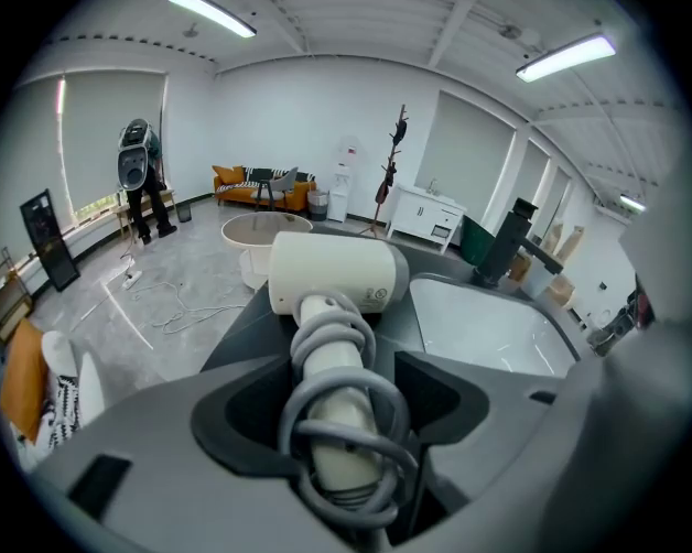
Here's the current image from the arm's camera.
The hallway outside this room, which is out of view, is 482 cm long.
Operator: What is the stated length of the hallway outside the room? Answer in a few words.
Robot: 482 cm
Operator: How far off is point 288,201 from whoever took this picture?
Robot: Somewhere near 2.19 m.
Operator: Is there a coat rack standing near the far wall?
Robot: Yes, a coat rack stands near the far wall.
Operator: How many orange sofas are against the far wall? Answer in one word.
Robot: One
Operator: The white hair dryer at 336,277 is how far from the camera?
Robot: Somewhere near 0.13 m.
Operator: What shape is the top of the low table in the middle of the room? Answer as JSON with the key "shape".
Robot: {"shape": "round"}
